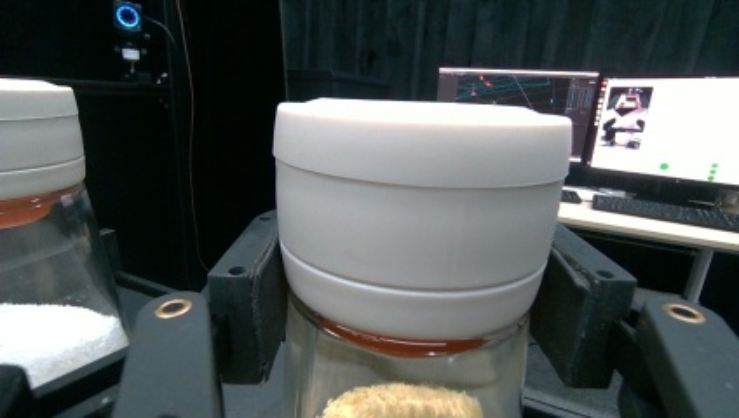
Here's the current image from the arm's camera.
the jar seen at <419, 242> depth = 6.3 centimeters
estimated depth of the point at <490, 82> = 167.9 centimeters
the point at <677, 37> vs the point at <400, 42> nearer camera = the point at <677, 37>
larger camera distance the point at <164, 84> or the point at <401, 215> = the point at <164, 84>
lens-to-point at <150, 331> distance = 6.3 centimeters
measured depth of the point at <269, 89> = 118.3 centimeters
